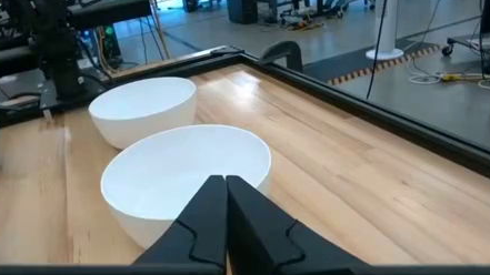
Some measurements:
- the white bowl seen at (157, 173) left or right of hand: left
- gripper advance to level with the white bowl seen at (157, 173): 24.9 centimetres
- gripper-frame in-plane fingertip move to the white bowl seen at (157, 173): 5.3 centimetres left and 12.6 centimetres down
